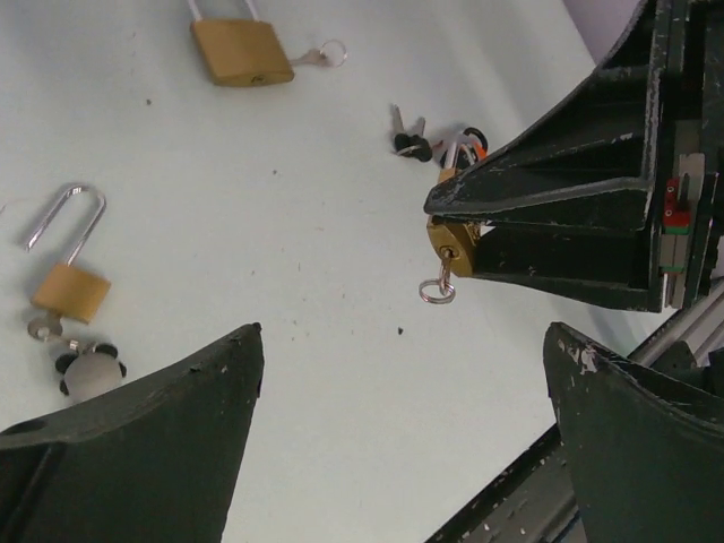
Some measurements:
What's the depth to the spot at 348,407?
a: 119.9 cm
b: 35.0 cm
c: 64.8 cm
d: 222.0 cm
b: 35.0 cm
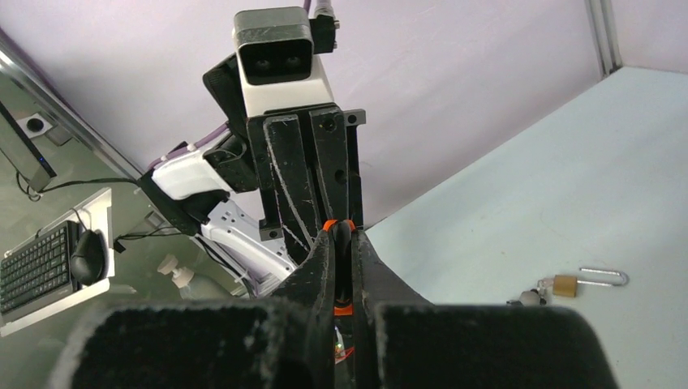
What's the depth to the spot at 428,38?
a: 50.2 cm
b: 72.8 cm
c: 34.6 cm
b: 72.8 cm
